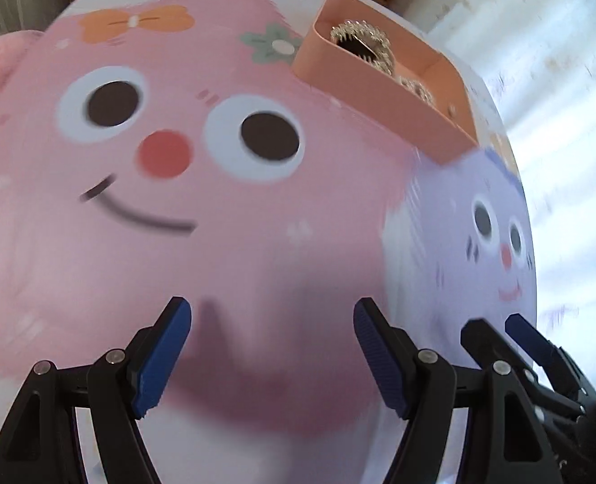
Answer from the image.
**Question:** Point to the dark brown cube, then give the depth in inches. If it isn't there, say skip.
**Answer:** skip

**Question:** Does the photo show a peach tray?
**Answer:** Yes.

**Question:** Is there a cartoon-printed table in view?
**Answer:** Yes.

